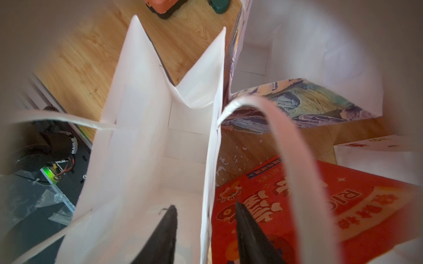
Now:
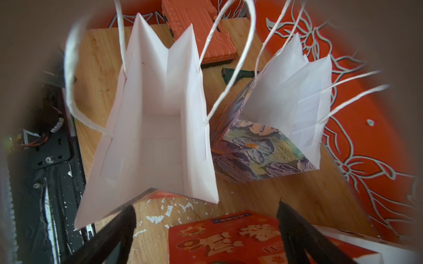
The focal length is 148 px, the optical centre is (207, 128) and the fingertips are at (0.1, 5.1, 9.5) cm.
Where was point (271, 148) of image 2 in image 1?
[296, 101]
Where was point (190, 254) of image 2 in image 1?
[230, 228]
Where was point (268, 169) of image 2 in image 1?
[296, 122]
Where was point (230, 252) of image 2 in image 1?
[268, 222]
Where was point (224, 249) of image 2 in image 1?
[262, 217]
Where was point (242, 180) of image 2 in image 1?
[268, 131]
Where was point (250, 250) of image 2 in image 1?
[290, 217]
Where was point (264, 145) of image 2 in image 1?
[284, 100]
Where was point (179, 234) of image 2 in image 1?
[218, 200]
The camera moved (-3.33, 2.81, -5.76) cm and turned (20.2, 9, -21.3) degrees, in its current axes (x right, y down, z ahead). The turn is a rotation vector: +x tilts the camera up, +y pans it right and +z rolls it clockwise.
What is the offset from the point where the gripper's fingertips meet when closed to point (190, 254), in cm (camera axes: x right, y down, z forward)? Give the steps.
In image 1: (230, 228)
Lens distortion: small
Corrected for the turn = (230, 228) rotated by (-20.2, -9, 21.3) degrees = (145, 332)
Disparity in y = 332 - 254 = 78 px
Pixels from centre = 332 - 128 = 204 px
Depth = (focal length × move down - pixels from centre × move ahead) / disparity = (148 × 2.81 - 204 × (-5.76)) / 78 = (415.88 - (-1175.04)) / 78 = 1590.92 / 78 = 20.4 cm
Right of the camera ≈ -2.2 cm
Down from the camera ≈ 16.2 cm
Offset = (right, down, depth) - fingertips = (-2.2, 16.2, 20.4) - (0.1, 5.1, 9.5) = (-2.3, 11.1, 10.9) cm
Between the fingers? no
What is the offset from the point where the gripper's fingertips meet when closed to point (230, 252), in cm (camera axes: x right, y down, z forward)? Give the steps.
In image 1: (268, 222)
Lens distortion: small
Corrected for the turn = (268, 222) rotated by (-20.2, -9, 21.3) degrees = (198, 334)
Disparity in y = 334 - 252 = 82 px
Pixels from centre = 334 - 128 = 206 px
Depth = (focal length × move down - pixels from centre × move ahead) / disparity = (148 × 2.81 - 206 × (-5.76)) / 82 = (415.88 - (-1186.56)) / 82 = 1602.44 / 82 = 19.5 cm
Right of the camera ≈ 3.1 cm
Down from the camera ≈ 15.3 cm
Offset = (right, down, depth) - fingertips = (3.1, 15.3, 19.5) - (0.1, 5.1, 9.5) = (3.0, 10.2, 10.0) cm
Between the fingers? no
